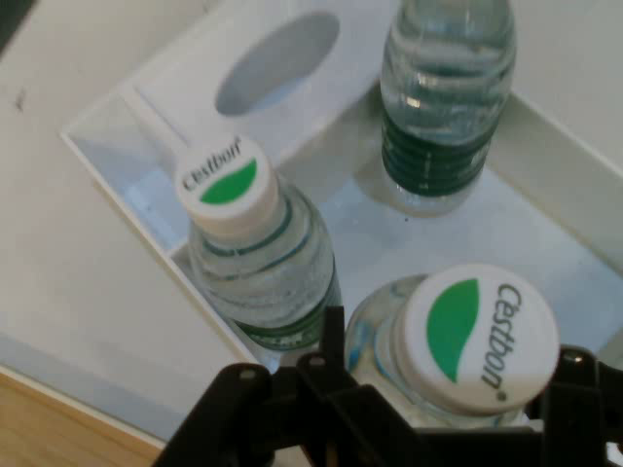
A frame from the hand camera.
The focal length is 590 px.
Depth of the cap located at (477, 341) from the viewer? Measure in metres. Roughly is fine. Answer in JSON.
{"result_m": 0.14}
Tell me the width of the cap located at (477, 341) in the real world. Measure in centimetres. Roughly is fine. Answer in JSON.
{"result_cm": 4}
